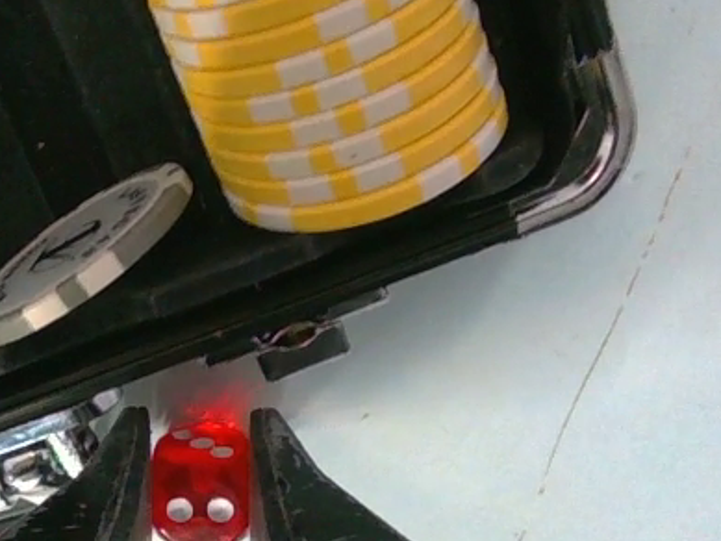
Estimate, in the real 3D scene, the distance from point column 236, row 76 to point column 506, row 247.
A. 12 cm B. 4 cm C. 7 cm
C

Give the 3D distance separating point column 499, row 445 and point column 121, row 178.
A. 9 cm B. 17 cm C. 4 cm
A

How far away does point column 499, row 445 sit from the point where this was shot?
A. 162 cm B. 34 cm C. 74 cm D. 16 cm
D

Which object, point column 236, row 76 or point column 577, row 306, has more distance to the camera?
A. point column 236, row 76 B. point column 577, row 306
B

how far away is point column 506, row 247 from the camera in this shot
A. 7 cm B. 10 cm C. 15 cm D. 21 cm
C

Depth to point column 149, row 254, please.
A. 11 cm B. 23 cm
A

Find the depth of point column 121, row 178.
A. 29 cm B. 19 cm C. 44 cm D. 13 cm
D

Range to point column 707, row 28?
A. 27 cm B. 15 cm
B

